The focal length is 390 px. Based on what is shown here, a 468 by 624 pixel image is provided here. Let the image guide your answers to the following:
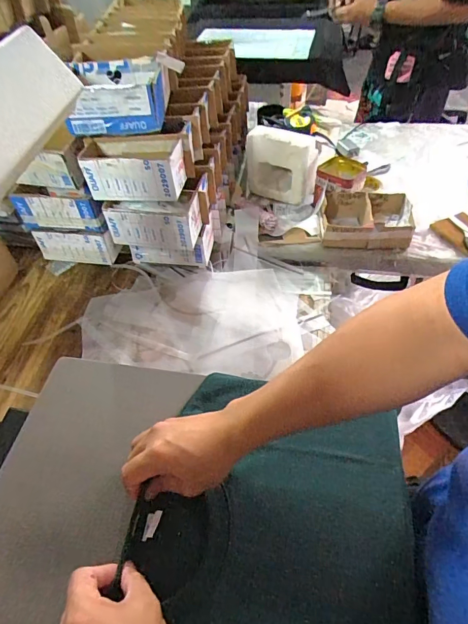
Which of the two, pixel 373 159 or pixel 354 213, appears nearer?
pixel 354 213

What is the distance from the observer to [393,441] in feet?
1.460

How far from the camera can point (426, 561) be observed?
377mm

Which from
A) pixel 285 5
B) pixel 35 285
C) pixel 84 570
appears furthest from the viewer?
pixel 285 5

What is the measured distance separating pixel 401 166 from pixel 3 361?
40.01 inches

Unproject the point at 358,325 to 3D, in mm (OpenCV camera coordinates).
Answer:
(110, 12, 347)

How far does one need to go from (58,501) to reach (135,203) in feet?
1.530

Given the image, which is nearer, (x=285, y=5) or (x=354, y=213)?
(x=354, y=213)

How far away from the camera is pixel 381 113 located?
49.16 inches

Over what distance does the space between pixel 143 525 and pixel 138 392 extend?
0.165 metres

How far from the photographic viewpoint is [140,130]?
0.647 meters

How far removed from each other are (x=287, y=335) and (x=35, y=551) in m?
0.478

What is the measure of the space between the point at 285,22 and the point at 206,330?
1.223m

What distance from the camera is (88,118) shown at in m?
0.635

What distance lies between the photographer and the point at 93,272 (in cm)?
82.5

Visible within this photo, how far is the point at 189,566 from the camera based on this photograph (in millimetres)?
385

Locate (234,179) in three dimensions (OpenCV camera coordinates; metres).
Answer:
(0.001, -0.315, 0.932)

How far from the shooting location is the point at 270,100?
1.433 meters

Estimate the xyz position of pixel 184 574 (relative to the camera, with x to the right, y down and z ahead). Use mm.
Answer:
(-49, 255, 380)

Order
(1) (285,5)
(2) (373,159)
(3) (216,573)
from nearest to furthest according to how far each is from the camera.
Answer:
(3) (216,573)
(2) (373,159)
(1) (285,5)

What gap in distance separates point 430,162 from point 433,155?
1.13 inches

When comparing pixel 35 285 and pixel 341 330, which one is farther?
pixel 35 285

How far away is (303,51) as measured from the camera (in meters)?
1.197
